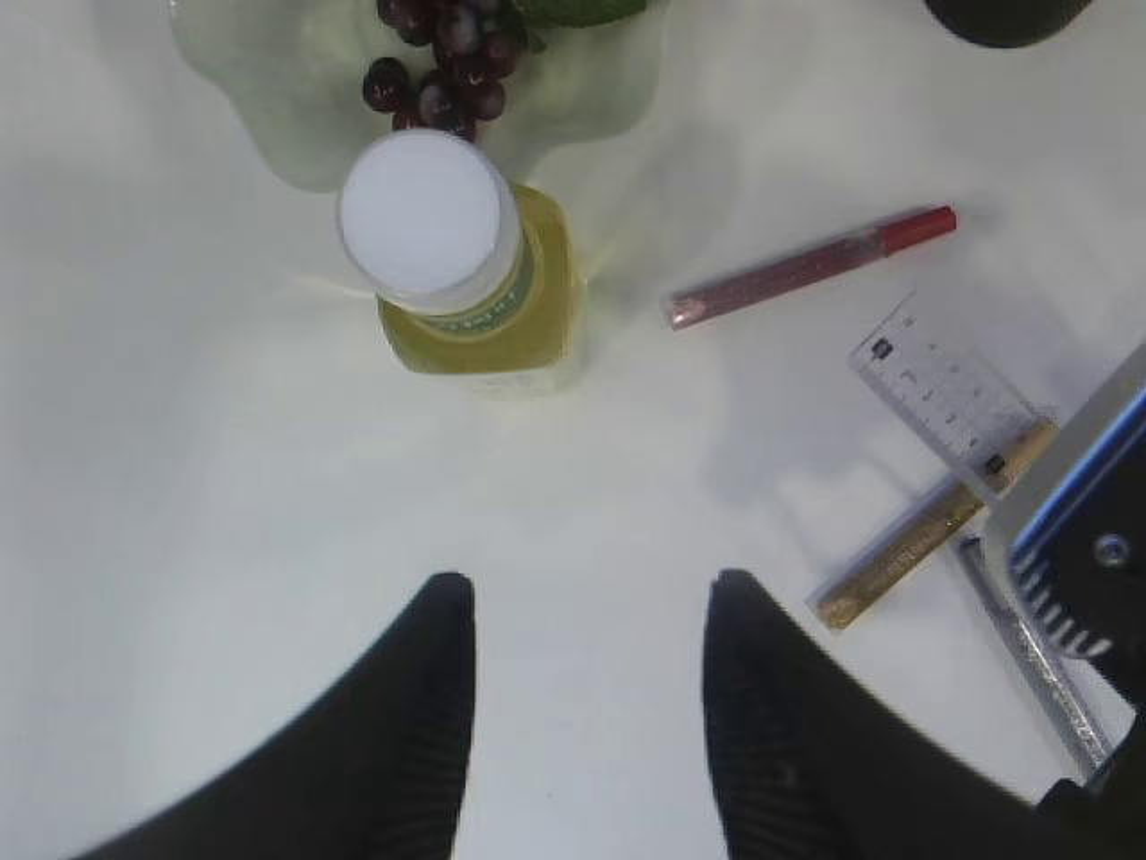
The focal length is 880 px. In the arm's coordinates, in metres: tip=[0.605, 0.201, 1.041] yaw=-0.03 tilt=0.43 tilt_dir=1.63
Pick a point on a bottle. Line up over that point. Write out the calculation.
Bottle: at (462, 255)
Where the gripper would land: (605, 509)
Gap right in the picture ≈ -0.031 m
Gap up in the picture ≈ 0.069 m
Picture right, in the arm's axes = (cos(yaw), sin(yaw)) = (cos(-0.03), sin(-0.03)) = (1.000, -0.030)
Picture up, in the arm's axes = (-sin(yaw), cos(yaw)) = (0.030, 1.000)
Move = gap right × picture right + gap up × picture up = -0.031 × (1.000, -0.030) + 0.069 × (0.030, 1.000) = (-0.029, 0.070) m
Goal = tip + move = (0.605, 0.201) + (-0.029, 0.070) = (0.576, 0.271) m
Length of the move = √((-0.029)² + 0.070²) = 0.076 m
Lined up before the move (within 0.02 m)? 0.076 ≥ 0.02, so no
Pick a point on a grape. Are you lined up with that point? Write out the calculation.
Grape: at (387, 79)
Where the gripper would land: (605, 509)
Gap right in the picture ≈ -0.095 m
Gap up in the picture ≈ 0.184 m
Picture right, in the arm's axes = (cos(yaw), sin(yaw)) = (cos(-0.03), sin(-0.03)) = (1.000, -0.030)
Picture up, in the arm's axes = (-sin(yaw), cos(yaw)) = (0.030, 1.000)
Move = gap right × picture right + gap up × picture up = -0.095 × (1.000, -0.030) + 0.184 × (0.030, 1.000) = (-0.089, 0.187) m
Goal = tip + move = (0.605, 0.201) + (-0.089, 0.187) = (0.516, 0.388) m
Length of the move = √((-0.089)² + 0.187²) = 0.207 m
Lined up (within 0.02 m)? 0.207 ≥ 0.02, so no
